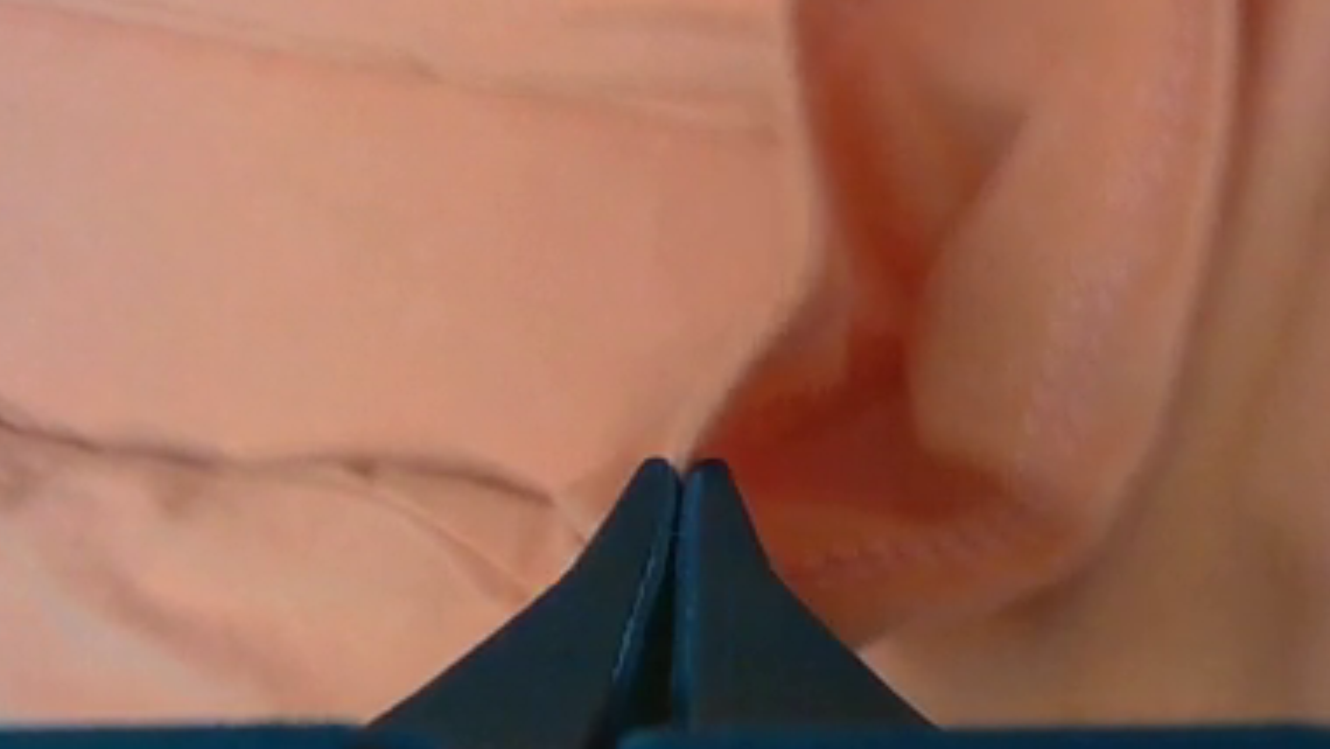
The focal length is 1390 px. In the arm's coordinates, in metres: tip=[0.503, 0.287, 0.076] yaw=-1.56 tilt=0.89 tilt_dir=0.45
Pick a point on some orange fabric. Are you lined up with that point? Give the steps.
Orange fabric: at (225, 113)
Going straight down, the gripper lands at: (789, 452)
Error right in the picture ≈ -0.119 m
Error up in the picture ≈ 0.047 m
Picture right, in the arm's axes = (cos(yaw), sin(yaw)) = (cos(-1.56), sin(-1.56)) = (0.011, -1.000)
Picture up, in the arm's axes = (-sin(yaw), cos(yaw)) = (1.000, 0.011)
Move = error right × picture right + error up × picture up = -0.119 × (0.011, -1.000) + 0.047 × (1.000, 0.011) = (0.046, 0.120) m
Goal = tip + move = (0.503, 0.287) + (0.046, 0.120) = (0.549, 0.407) m
Distance to move = √(0.046² + 0.120²) = 0.129 m
Lined up (within 0.02 m)? 0.129 ≥ 0.02, so no
